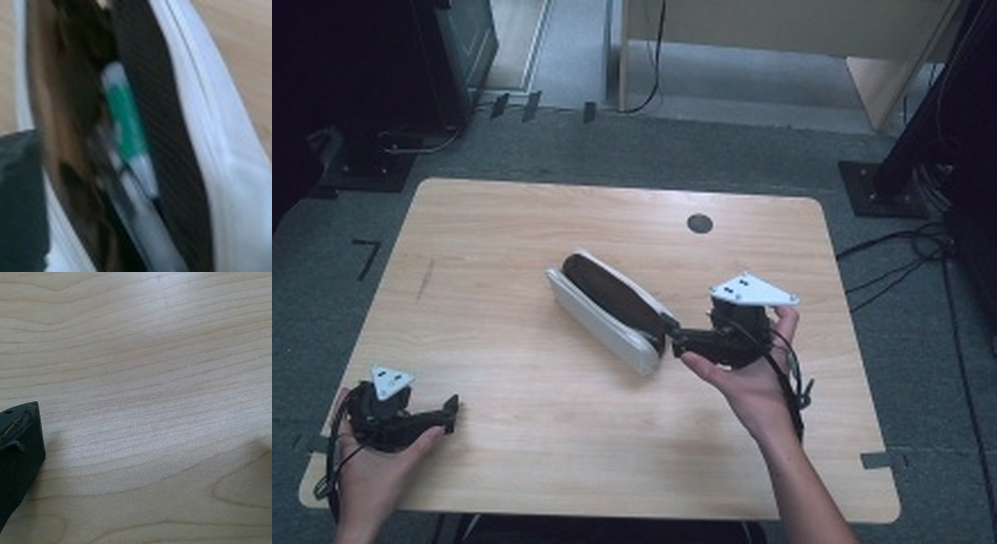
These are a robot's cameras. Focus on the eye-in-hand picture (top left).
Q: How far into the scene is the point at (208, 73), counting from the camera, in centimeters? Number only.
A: 19.0
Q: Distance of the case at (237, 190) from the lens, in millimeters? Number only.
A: 166
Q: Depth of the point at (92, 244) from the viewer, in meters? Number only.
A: 0.183
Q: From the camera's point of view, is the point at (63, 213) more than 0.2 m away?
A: Nope
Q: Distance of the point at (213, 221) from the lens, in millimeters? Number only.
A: 165
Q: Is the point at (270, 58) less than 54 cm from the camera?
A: Yep
